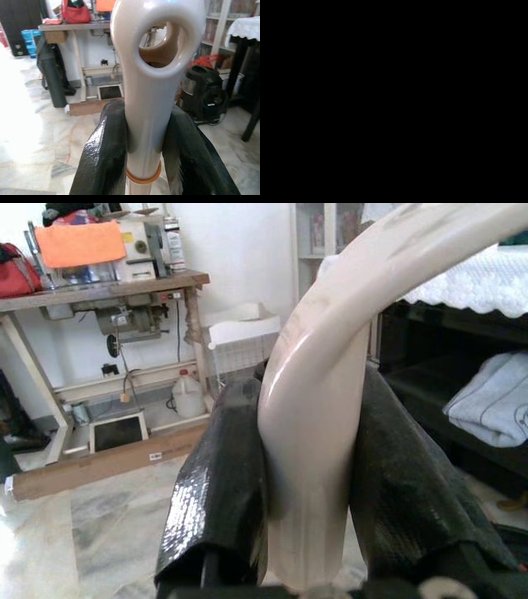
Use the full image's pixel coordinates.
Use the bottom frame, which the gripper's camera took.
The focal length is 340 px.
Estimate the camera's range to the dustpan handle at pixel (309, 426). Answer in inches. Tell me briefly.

Approximately 2.5 inches.

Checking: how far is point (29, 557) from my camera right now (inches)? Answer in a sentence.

It's 39.9 inches away.

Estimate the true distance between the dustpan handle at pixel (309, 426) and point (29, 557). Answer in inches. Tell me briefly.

Close to 50.9 inches.

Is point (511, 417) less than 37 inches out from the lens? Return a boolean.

True

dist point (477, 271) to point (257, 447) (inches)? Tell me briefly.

Roughly 31.5 inches in a straight line.

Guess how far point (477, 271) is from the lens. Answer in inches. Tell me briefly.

26.8 inches or so.

